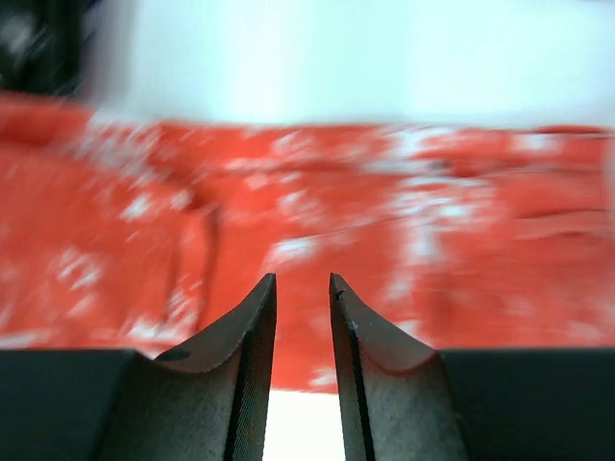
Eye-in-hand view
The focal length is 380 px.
Q: Does the point at 500,198 appear deeper in the image than the point at 437,76?
A: no
Q: Is the point at 298,41 more distant from the camera than 6.2 inches?
A: yes
Q: Which is the more faraway one, the point at 159,43 or the point at 494,145?
A: I'd go with the point at 159,43.
Q: what is distance of the point at 449,202 to the camera
A: 10.8 inches from the camera.
Q: Camera distance of the point at 546,247?
A: Its depth is about 10.1 inches.
Q: What's the straight distance from the point at 298,41 over to the point at 500,198?
A: approx 9.2 inches
Q: How far is it from the point at 494,145 over to the point at 546,247?
A: Looks like 3.3 inches.
